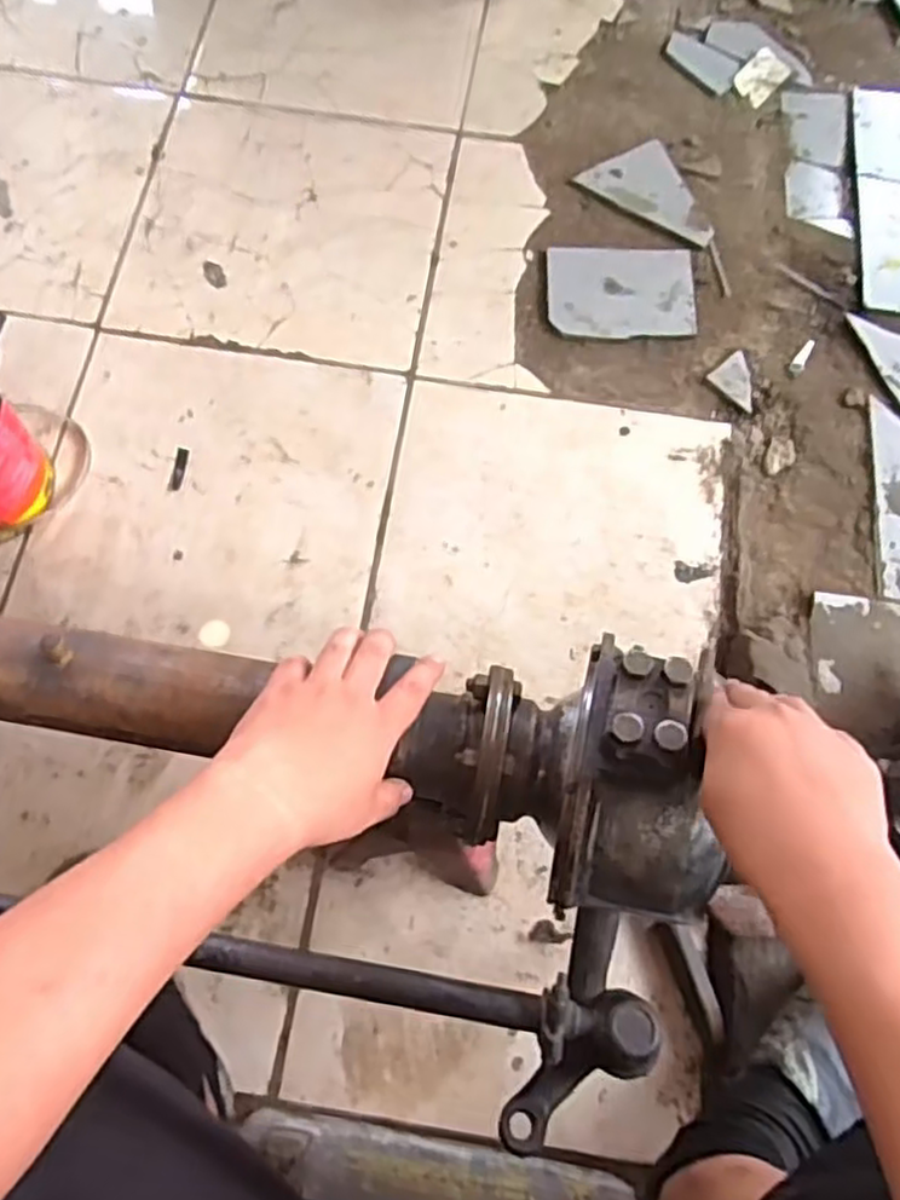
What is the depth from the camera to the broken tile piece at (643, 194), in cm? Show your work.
Edge pixels: (576, 175), (710, 242)
Actual size parallel to the image plane ≈ 19.9 cm
Size in pixels = √((710 − 576)² + (242 − 175)²) = 150 px
Focal length ≈ 830 px
Distance from the camera = focal length × actual size ÷ size in pixels = 830 × 19.9 ÷ 150 = 110.1 cm
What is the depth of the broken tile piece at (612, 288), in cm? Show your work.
Edge pixels: (545, 294), (695, 298)
Actual size parallel to the image plane ≈ 19.2 cm
Size in pixels = √((695 − 545)² + (298 − 294)²) = 150 px
Distance from the camera = focal length × actual size ÷ size in pixels = 830 × 19.2 ÷ 150 = 106.2 cm
